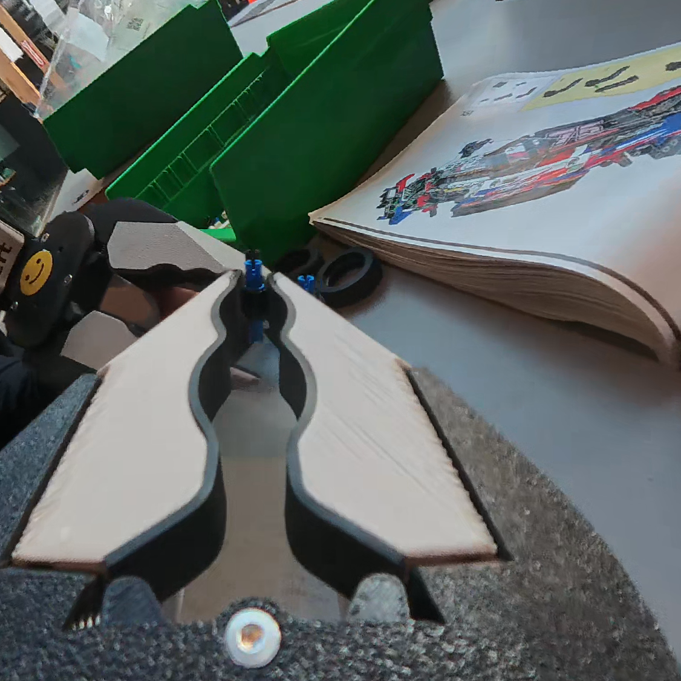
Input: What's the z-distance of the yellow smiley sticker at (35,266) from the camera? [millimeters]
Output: Close to 228 millimeters.
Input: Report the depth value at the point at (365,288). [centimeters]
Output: The point at (365,288) sits about 30.8 centimeters away.
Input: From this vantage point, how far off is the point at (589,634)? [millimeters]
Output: Looks like 63 millimeters.
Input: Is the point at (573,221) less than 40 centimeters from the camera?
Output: Yes
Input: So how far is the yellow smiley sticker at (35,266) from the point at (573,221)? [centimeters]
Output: I'd say 25.1 centimeters.
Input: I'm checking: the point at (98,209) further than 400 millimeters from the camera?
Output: No
